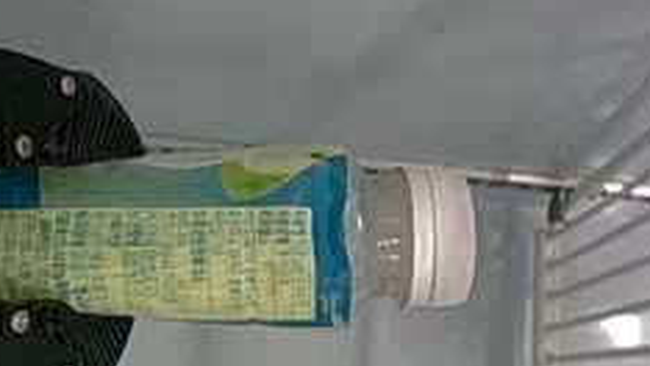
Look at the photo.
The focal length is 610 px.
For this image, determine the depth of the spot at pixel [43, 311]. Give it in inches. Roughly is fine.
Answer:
around 5 in
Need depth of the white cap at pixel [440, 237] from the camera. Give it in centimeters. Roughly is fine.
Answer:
around 14 cm
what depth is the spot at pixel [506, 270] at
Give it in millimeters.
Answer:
around 354 mm
